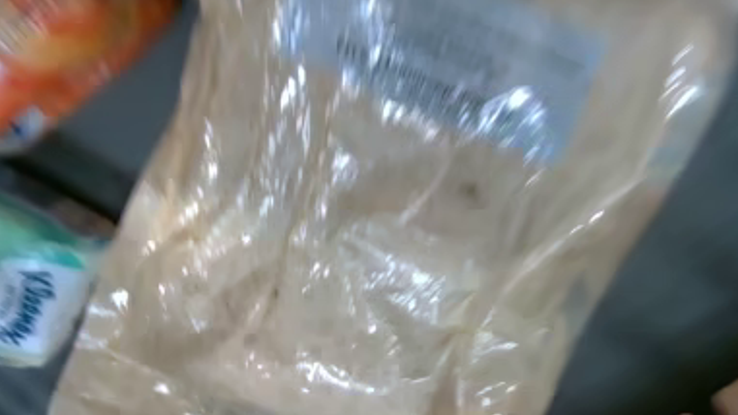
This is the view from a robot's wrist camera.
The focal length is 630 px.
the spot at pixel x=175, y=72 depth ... 20 cm.
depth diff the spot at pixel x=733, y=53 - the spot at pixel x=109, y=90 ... -3 cm.
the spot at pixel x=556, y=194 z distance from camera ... 17 cm.
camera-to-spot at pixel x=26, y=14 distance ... 15 cm.
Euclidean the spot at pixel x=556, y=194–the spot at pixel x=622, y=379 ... 8 cm.
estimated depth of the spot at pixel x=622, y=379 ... 20 cm.
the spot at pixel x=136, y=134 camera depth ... 20 cm.
